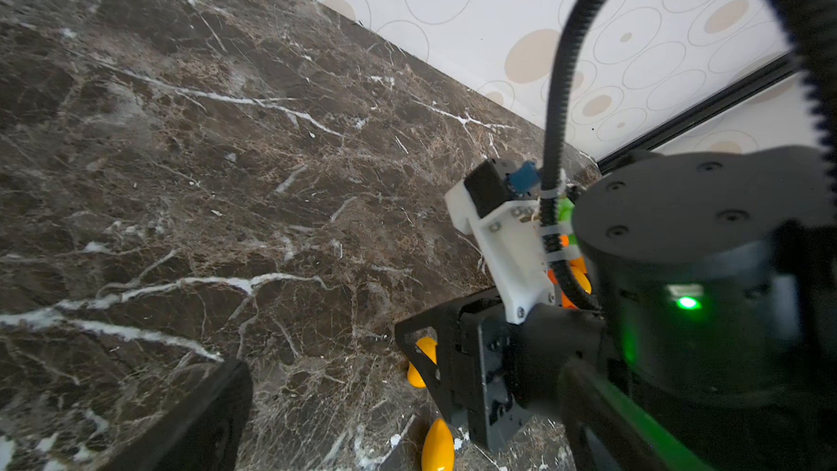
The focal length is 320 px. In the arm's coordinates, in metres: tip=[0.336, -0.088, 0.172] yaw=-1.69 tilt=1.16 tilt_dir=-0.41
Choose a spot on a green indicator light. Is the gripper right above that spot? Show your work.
Green indicator light: at (688, 303)
Spot straight below the gripper: (261, 412)
Gap right in the image ≈ 0.061 m
Gap up in the image ≈ 0.015 m
Image right, in the arm's axes = (cos(yaw), sin(yaw)) = (cos(-1.69), sin(-1.69)) = (-0.119, -0.993)
Image up, in the arm's axes = (-sin(yaw), cos(yaw)) = (0.993, -0.119)
Move = gap right × image right + gap up × image up = 0.061 × (-0.119, -0.993) + 0.015 × (0.993, -0.119) = (0.008, -0.062) m
New position = tip + move = (0.336, -0.088) + (0.008, -0.062) = (0.344, -0.150) m
Distance to move = √(0.008² + (-0.062)²) = 0.063 m
Lined up (within 0.02 m)? 0.063 ≥ 0.02, so no
